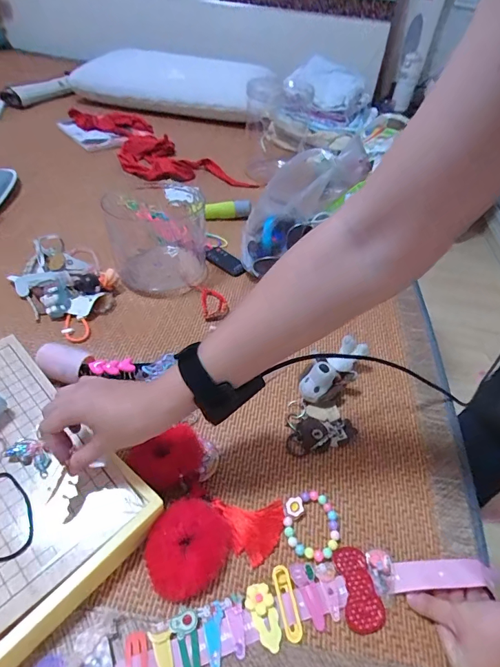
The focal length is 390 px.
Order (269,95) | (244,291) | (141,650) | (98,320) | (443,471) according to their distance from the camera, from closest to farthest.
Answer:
(141,650), (443,471), (98,320), (244,291), (269,95)

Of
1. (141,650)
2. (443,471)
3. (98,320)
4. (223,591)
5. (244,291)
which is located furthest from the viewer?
(244,291)

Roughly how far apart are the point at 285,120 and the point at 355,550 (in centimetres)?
99.1

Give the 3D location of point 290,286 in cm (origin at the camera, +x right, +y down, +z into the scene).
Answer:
(3.2, -3.6, 30.4)

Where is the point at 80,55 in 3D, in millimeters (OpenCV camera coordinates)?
(-887, -1458, 2065)

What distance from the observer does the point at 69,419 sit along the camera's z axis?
0.340 metres

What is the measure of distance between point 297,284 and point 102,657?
329mm

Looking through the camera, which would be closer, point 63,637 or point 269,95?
point 63,637

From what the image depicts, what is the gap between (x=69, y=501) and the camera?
1.230 ft

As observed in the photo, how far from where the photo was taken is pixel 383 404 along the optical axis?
527mm

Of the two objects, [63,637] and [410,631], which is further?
[410,631]

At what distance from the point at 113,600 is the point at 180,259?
1.831 feet

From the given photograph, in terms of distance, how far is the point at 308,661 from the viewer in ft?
1.091

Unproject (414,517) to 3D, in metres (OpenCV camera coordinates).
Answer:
(0.179, 0.200, 0.429)

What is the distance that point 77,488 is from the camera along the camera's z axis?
0.382 m

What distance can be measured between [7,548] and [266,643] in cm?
23.8

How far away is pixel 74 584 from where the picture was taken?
0.323 m

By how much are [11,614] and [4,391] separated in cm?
21.6

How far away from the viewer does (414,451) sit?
1.577 feet

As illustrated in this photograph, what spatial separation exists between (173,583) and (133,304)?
421 mm

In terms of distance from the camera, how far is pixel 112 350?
1.836 ft

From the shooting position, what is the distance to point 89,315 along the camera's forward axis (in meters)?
0.602

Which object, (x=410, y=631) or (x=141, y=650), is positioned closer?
(x=141, y=650)
